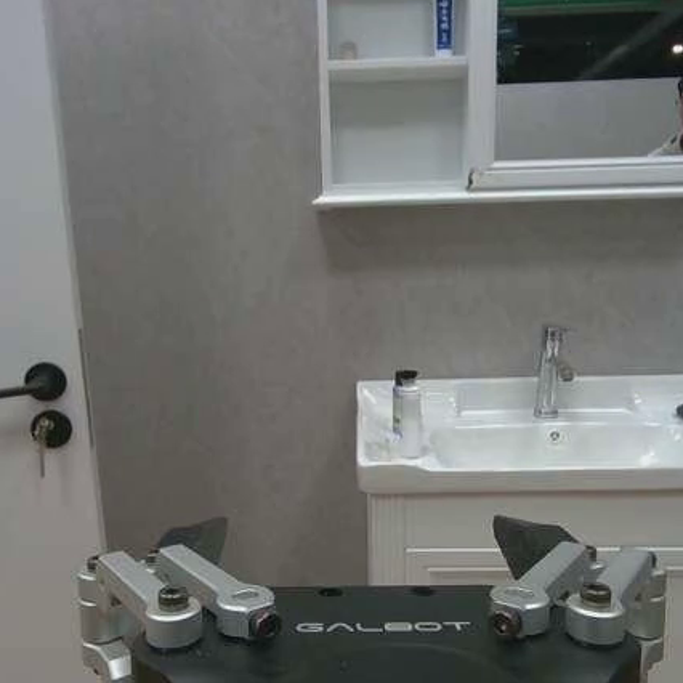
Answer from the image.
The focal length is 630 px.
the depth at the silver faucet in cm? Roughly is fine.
Around 125 centimetres

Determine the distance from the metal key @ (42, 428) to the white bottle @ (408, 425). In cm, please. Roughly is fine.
Around 56 centimetres

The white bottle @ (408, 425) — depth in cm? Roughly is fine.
Around 105 centimetres

